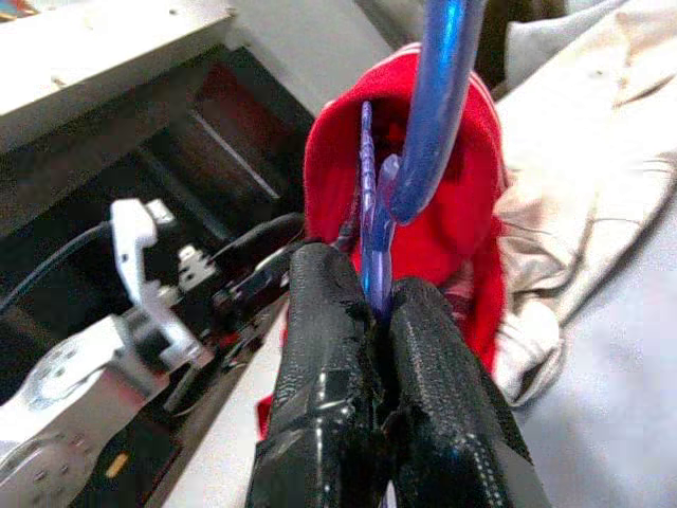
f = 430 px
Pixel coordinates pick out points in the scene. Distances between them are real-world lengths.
[request] Can you measure pixel [223, 301] to pixel [573, 486]? Use a full sentence.
[reply] The segment joining pixel [223, 301] and pixel [573, 486] has a length of 21.2 cm.
[request] Which is further into the scene, pixel [623, 58] or pixel [607, 248]? Use a full sentence.
[reply] Of pixel [623, 58] and pixel [607, 248], the camera is farther from pixel [623, 58].
[request] Pixel [607, 248] and pixel [623, 58]: distance? Use a full sentence.
[reply] The direct distance between pixel [607, 248] and pixel [623, 58] works out to 17.0 cm.
[request] Where along the depth axis is pixel [654, 78], counting from the camera? Use a full sentence.
[reply] The camera is separated from pixel [654, 78] by 30.1 cm.
[request] Which has the lower depth value, pixel [533, 242] or pixel [560, 387]? Use a full sentence.
[reply] Between pixel [560, 387] and pixel [533, 242], the nearer to the camera turns out to be pixel [560, 387].
